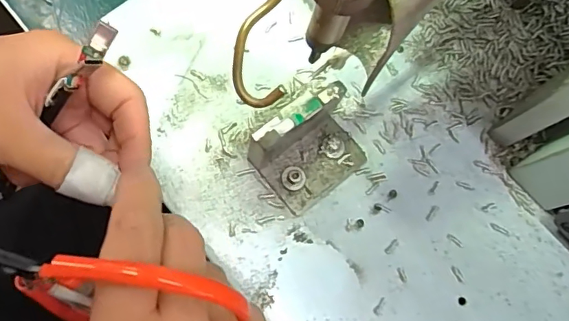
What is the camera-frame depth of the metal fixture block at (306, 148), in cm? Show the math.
Opposite edges: (252, 166), (346, 89)
True span across the line of sight ~ 5.9 cm
Span in the image = sqrt((346 - 252)**2 + (166 - 89)**2) = 122 px
Focal length ~ 490 px
Distance from the camera = focal length * true span / span in the image = 490 * 5.9 / 122 = 23.7 cm
